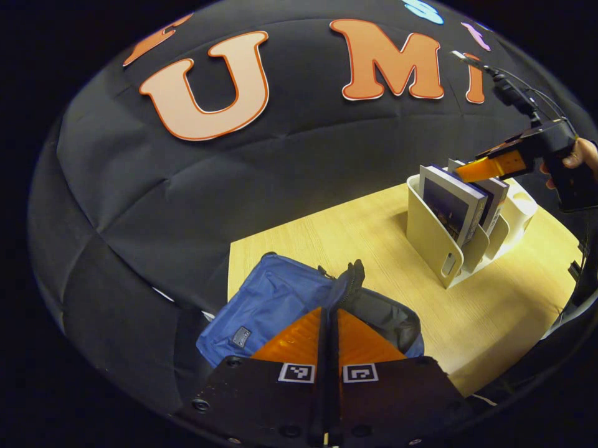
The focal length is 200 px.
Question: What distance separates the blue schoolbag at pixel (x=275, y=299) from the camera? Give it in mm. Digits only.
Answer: 361

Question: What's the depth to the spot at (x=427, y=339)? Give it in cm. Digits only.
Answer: 27.0

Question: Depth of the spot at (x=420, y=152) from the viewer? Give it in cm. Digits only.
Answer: 54.3

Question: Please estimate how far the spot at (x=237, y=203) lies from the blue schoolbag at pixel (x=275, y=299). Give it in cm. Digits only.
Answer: 34.9

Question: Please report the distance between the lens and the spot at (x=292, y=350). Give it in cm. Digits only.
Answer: 8.2

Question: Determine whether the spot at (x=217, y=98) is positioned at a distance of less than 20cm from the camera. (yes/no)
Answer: no

